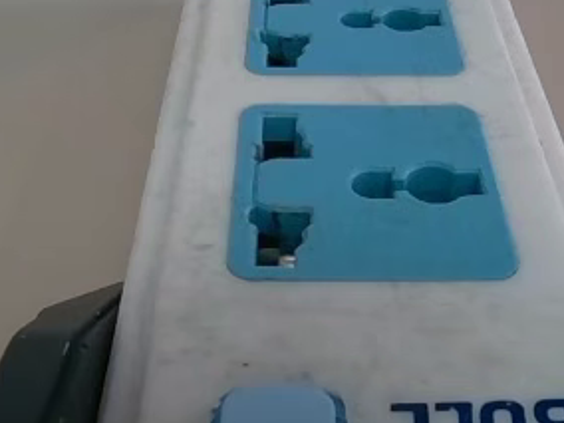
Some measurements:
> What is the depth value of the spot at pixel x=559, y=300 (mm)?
82 mm
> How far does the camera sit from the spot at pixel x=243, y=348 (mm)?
78 mm
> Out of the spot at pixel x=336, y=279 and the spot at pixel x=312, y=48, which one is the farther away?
the spot at pixel x=312, y=48
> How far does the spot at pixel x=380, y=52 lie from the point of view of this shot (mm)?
116 mm
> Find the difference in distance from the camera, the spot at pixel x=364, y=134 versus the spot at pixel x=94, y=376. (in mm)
25 mm
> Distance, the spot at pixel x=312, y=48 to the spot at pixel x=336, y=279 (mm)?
44 mm
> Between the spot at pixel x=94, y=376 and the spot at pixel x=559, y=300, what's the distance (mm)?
49 mm
